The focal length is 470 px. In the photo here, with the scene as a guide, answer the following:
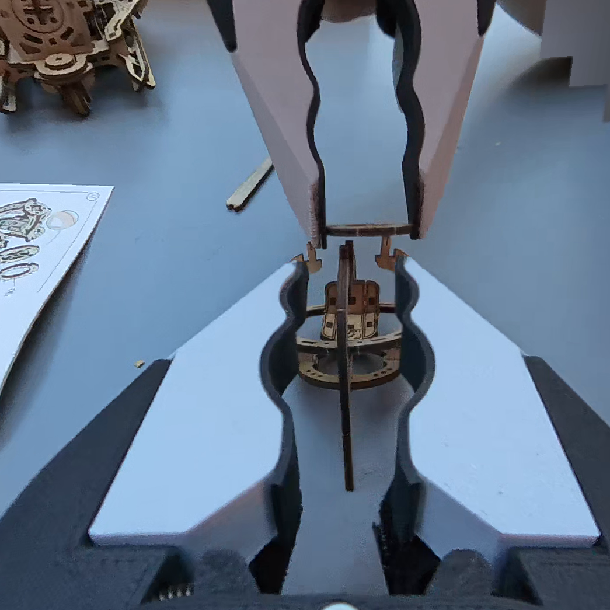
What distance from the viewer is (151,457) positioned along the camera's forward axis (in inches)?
3.05

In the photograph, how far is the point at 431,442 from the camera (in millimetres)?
75

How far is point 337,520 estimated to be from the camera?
161mm

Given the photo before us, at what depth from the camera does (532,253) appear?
0.229 meters

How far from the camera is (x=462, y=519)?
6.4 centimetres

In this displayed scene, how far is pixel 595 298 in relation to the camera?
21.0 cm

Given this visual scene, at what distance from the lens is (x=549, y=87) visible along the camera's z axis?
0.319m

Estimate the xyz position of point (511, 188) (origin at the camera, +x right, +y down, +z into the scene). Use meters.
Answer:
(0.120, -0.066, 0.258)

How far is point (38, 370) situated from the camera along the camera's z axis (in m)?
0.204

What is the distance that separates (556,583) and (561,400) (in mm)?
33

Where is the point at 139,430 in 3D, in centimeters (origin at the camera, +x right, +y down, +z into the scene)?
(-2.7, 2.1, 8.3)

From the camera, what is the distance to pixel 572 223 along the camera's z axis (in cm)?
24.0

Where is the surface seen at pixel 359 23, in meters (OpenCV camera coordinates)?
(0.048, -0.230, 0.383)

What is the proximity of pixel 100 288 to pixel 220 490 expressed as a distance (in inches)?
7.09
